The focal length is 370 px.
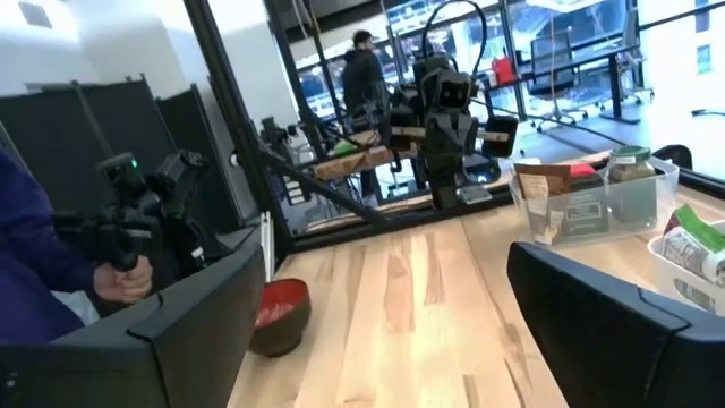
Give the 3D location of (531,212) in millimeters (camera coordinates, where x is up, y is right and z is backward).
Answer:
(-15, 250, -536)

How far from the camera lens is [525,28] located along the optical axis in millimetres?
3937

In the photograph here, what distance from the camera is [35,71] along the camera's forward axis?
307.1 centimetres

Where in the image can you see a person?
(363, 68)

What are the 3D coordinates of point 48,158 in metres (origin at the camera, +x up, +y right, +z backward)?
(0.282, -1.994, -2.335)

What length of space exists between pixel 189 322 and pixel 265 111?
406.9 centimetres

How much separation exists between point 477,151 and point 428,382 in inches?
13.31

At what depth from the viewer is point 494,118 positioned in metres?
0.536

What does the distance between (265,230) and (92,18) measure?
4.048 meters

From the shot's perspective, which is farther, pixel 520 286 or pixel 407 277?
pixel 407 277

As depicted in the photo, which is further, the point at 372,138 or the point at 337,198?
the point at 372,138

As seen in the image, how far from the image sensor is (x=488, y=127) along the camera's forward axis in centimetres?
53.7

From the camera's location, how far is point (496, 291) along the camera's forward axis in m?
0.471

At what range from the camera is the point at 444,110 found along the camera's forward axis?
1.772ft

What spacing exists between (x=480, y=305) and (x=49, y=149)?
2.913m

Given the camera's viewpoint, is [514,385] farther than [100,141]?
No

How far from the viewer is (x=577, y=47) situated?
3949 mm

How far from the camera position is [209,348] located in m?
0.074
